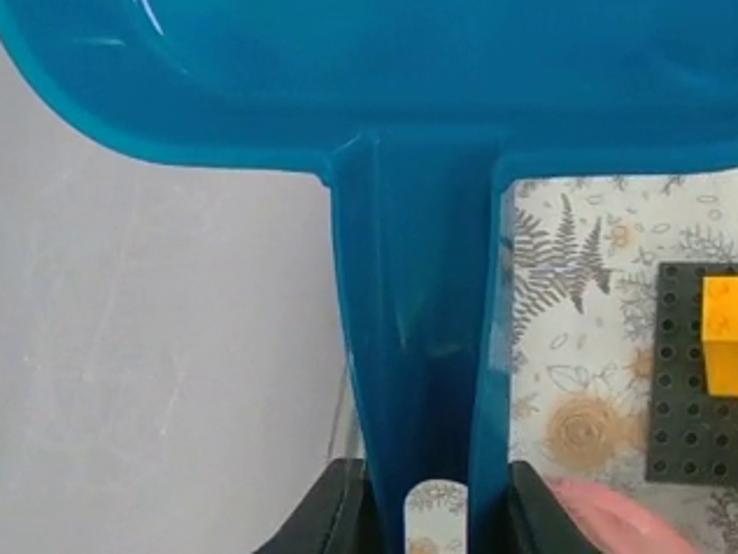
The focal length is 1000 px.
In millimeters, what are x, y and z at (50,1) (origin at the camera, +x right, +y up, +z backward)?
(-39, 34, -129)

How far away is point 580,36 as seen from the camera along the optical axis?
0.411 ft

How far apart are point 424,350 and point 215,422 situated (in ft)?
1.391

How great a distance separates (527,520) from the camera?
111mm

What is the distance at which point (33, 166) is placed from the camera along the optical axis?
40.4 centimetres

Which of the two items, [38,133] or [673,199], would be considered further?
[673,199]

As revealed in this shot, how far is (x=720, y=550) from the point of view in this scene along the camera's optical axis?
1.679ft

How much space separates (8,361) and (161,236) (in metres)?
0.110

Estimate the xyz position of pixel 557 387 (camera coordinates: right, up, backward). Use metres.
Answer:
(0.111, -0.065, -0.577)

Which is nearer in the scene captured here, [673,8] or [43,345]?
[673,8]

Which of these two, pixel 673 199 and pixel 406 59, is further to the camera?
pixel 673 199

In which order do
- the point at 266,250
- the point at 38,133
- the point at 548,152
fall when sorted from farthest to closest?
the point at 266,250
the point at 38,133
the point at 548,152

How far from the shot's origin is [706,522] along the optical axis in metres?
0.519

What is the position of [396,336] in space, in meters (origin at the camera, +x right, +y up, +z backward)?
(0.004, -0.007, -0.123)

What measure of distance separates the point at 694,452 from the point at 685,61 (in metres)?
0.442

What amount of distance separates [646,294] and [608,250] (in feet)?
0.121

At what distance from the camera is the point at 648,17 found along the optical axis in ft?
0.402

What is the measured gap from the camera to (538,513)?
0.369ft

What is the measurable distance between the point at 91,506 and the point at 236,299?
0.474ft

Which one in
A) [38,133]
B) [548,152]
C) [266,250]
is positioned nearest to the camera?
[548,152]

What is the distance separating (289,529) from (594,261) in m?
0.508

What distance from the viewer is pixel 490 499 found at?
0.121 meters

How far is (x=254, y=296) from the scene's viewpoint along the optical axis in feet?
1.847
